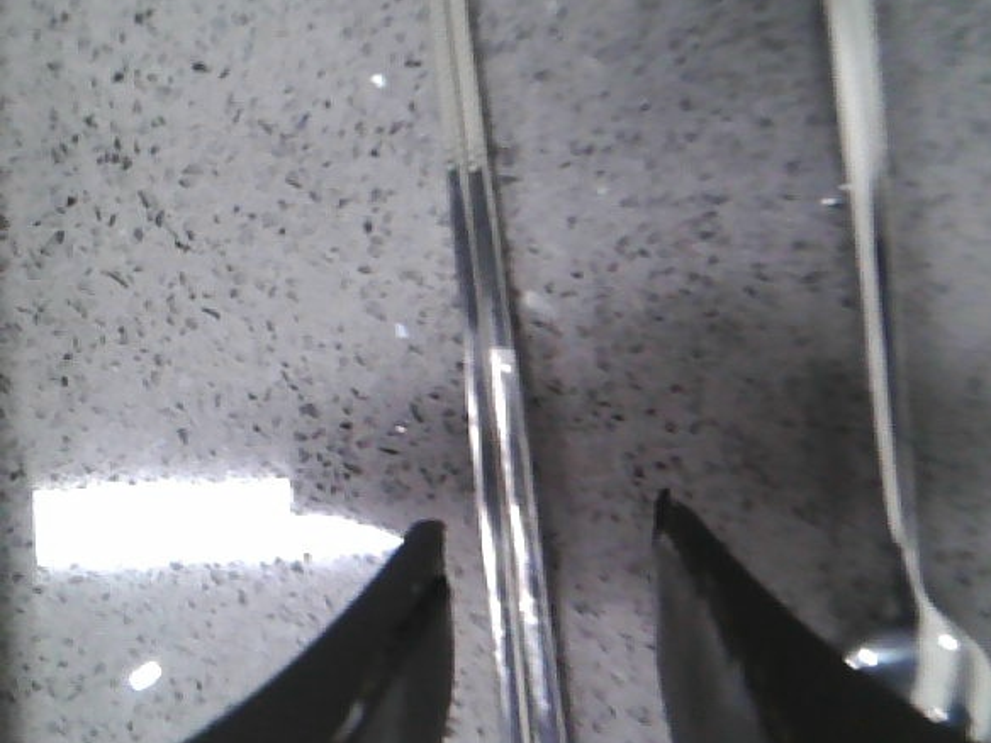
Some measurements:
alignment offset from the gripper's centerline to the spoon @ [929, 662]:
right: 7.6cm / down: 4.9cm
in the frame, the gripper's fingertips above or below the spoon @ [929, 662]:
above
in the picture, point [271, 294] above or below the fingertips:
above
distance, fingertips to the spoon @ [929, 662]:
9.9cm
